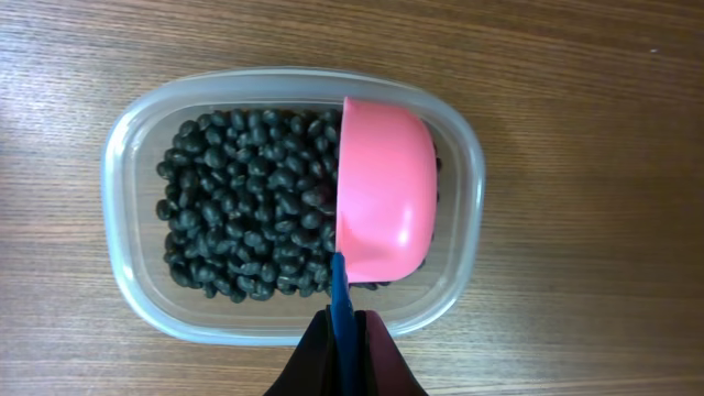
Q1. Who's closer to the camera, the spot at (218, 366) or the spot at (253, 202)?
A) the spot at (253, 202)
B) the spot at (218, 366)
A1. A

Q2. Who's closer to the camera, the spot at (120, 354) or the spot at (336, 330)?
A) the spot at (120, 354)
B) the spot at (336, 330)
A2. B

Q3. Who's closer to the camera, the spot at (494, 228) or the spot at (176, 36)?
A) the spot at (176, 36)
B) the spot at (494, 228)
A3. A

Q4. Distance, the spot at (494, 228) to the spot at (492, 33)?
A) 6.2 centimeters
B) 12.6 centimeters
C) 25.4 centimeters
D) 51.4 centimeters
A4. B

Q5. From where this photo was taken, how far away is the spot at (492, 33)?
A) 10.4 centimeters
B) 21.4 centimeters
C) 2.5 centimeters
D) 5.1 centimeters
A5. B

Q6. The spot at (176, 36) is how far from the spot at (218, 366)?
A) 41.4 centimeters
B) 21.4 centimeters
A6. B

